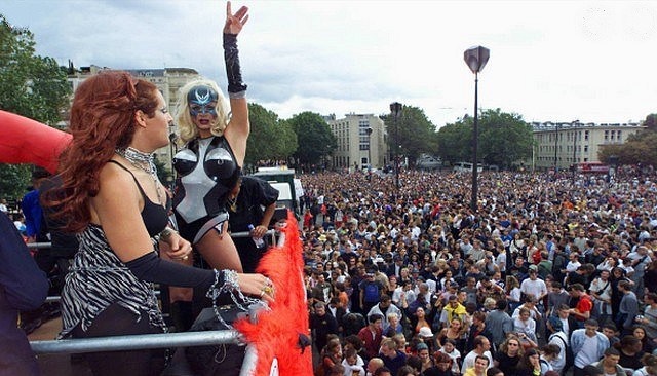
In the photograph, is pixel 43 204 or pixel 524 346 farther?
pixel 524 346

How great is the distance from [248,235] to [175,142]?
39.6 inches

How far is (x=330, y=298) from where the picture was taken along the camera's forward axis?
9.63 meters

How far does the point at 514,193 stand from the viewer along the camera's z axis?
100 ft

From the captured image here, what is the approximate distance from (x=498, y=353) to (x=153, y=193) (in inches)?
242

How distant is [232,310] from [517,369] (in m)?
5.37

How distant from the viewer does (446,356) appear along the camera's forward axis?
6.31 meters

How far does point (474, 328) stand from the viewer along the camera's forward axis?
745 cm

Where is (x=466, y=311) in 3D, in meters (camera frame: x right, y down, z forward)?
(2.39, 2.14, 8.07)

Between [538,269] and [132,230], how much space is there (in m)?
11.0

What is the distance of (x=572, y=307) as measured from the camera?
8586 mm

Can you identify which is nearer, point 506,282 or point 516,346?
point 516,346

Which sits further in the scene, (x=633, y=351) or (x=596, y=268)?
(x=596, y=268)

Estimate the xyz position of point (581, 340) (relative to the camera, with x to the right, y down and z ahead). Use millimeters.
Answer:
(3851, 2320, 7094)

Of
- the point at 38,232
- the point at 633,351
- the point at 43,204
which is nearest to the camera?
the point at 43,204

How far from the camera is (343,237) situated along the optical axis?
14617 mm

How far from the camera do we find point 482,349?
6488mm

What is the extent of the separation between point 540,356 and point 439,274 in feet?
13.2

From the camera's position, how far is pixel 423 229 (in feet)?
62.7

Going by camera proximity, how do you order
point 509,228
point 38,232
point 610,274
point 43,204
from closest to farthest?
point 43,204 < point 38,232 < point 610,274 < point 509,228

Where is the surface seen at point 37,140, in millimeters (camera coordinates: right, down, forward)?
(-1346, -221, 2156)

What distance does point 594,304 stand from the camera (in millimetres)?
8750

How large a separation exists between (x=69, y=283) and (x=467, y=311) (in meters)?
7.30
